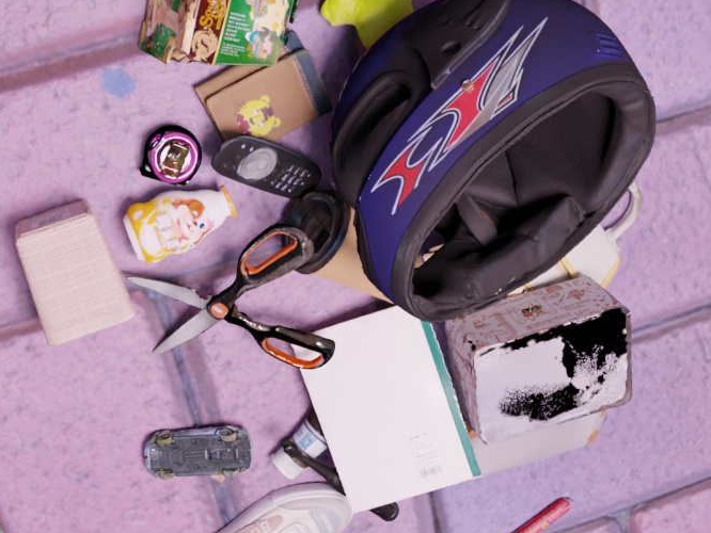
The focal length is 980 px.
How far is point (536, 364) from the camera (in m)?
1.03
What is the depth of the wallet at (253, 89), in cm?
96.7
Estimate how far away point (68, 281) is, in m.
0.91
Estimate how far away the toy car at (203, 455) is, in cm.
108.4
